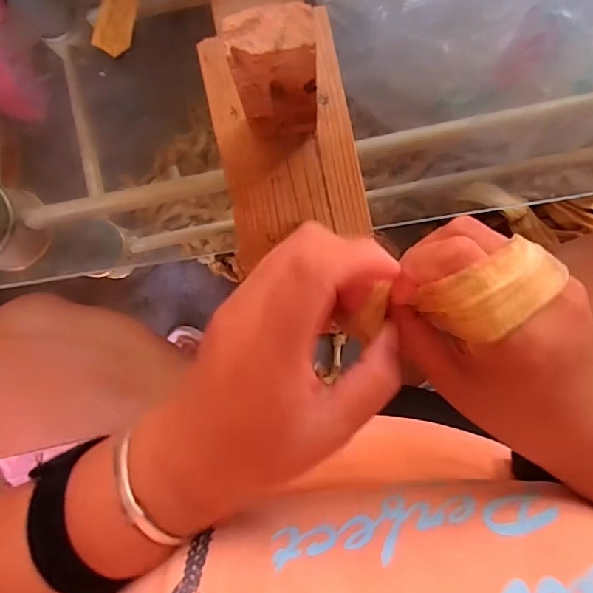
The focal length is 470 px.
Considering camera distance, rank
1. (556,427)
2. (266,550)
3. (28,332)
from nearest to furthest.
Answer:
(556,427) < (266,550) < (28,332)

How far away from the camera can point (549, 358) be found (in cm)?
17.6

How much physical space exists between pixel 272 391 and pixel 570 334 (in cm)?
11.8

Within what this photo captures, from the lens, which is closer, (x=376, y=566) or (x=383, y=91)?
(x=376, y=566)

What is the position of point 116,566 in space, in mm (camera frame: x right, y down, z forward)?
(-79, 119, 212)

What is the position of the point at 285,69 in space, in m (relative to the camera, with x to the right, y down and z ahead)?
(-0.005, -0.110, 0.225)

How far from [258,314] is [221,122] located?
0.180 meters

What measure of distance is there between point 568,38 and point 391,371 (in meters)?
0.532

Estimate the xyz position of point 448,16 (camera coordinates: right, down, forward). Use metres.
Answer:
(0.193, -0.352, 0.574)

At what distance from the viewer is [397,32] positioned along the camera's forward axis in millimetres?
602

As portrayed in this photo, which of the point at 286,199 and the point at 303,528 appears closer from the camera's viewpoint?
the point at 303,528

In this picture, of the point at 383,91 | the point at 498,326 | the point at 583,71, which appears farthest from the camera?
the point at 383,91

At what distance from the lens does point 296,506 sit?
0.248 metres

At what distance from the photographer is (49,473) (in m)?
0.233

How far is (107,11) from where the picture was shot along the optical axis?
345 millimetres

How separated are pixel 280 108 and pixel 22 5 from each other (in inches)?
24.66

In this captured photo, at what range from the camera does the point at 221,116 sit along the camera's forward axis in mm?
304

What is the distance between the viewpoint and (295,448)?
0.194 m

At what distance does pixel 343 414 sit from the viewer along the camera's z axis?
0.193m

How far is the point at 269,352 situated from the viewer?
6.75 inches

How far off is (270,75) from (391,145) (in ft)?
0.639

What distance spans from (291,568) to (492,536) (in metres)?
0.095
